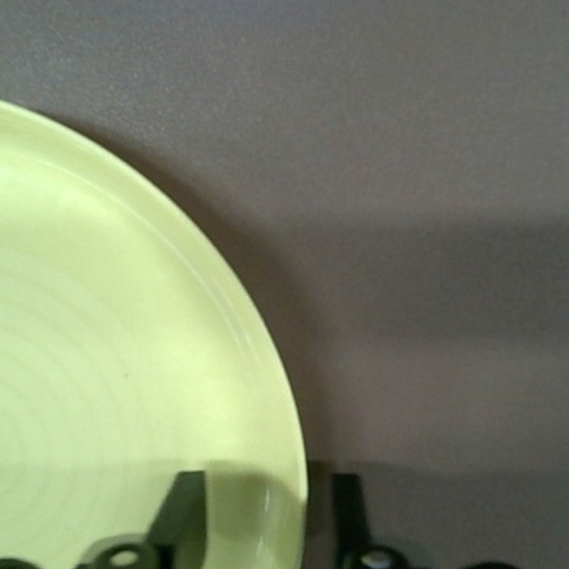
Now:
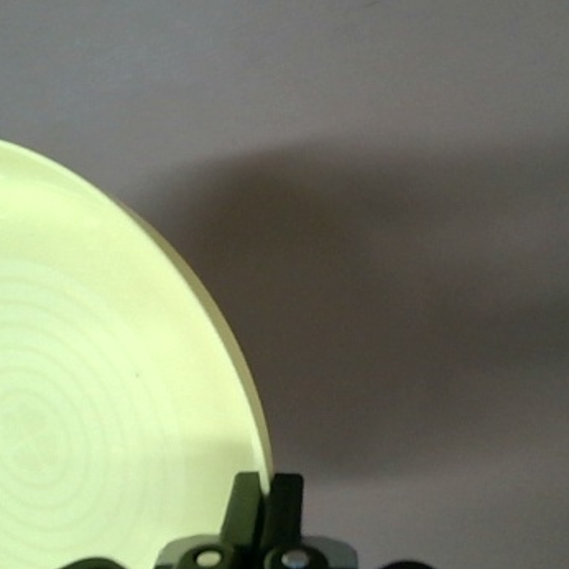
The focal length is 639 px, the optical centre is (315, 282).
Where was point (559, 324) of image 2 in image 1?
out of view
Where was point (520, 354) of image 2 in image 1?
out of view
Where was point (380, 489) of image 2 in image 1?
out of view
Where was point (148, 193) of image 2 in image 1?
out of view
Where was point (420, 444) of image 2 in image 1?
out of view
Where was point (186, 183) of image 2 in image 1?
out of view
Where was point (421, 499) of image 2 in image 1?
out of view
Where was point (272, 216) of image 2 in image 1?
out of view
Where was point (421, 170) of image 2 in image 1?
out of view
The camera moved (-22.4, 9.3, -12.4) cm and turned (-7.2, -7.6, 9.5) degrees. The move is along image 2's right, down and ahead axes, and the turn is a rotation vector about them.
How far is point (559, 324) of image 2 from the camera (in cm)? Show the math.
Same point in image 1: out of view, so can't triangulate
Depth ≈ 33.3 cm
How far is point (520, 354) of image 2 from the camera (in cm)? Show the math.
Same point in image 1: out of view, so can't triangulate
Depth ≈ 34.1 cm
